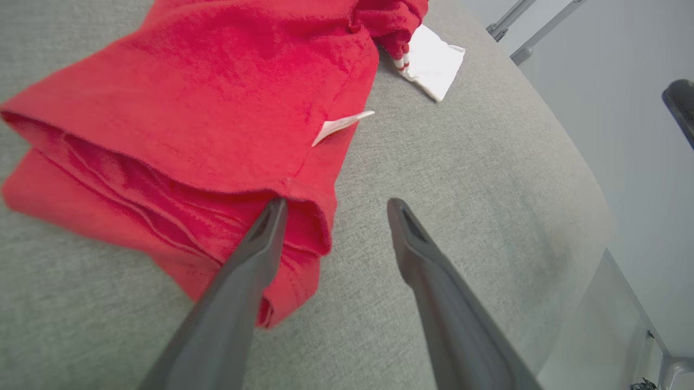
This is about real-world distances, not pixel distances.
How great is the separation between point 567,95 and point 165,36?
1.353 m

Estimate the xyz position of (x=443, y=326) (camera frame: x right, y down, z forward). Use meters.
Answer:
(0.023, 0.032, 0.061)

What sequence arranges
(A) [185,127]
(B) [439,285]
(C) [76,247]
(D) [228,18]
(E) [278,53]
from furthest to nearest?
(E) [278,53] > (D) [228,18] > (A) [185,127] > (C) [76,247] > (B) [439,285]

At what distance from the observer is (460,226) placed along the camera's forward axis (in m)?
0.192

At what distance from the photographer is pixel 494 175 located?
238mm

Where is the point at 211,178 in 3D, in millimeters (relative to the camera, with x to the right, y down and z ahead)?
(-54, -4, 108)

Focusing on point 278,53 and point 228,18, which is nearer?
point 228,18

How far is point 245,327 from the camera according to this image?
67 millimetres

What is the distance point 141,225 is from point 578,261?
0.364 metres

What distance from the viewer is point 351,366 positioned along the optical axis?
0.410 ft

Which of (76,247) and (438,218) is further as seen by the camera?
(438,218)

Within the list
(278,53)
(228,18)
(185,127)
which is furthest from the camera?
(278,53)

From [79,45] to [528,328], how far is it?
328 millimetres

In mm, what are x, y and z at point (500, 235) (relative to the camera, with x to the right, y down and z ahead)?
(124, 39, 211)

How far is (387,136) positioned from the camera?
191 mm

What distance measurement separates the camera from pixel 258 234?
8.4 cm

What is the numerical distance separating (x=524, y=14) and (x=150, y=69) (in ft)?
4.246

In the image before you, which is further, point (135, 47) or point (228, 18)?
point (228, 18)

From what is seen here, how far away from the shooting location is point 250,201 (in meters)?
0.111

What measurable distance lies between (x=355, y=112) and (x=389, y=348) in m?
0.139

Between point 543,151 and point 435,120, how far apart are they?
0.592 ft

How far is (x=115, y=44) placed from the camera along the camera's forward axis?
0.376 feet

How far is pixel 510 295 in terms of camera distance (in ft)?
0.641
